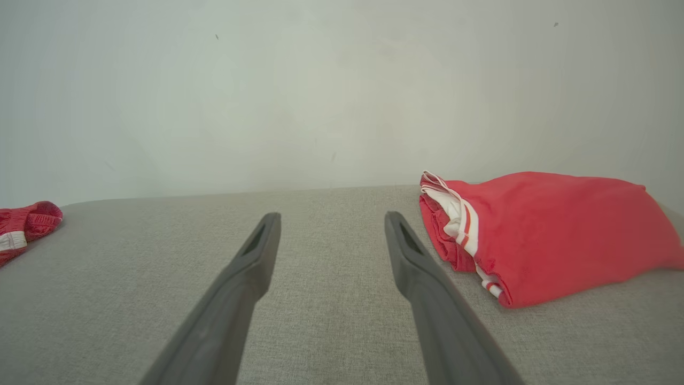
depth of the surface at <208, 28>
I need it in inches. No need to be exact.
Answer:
18 inches
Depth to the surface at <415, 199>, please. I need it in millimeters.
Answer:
336 millimeters
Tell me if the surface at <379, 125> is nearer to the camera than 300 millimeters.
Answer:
No
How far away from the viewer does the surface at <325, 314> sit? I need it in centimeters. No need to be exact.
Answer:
19 centimeters
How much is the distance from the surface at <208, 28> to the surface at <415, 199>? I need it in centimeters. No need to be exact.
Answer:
45 centimeters
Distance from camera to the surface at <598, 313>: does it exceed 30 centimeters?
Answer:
No
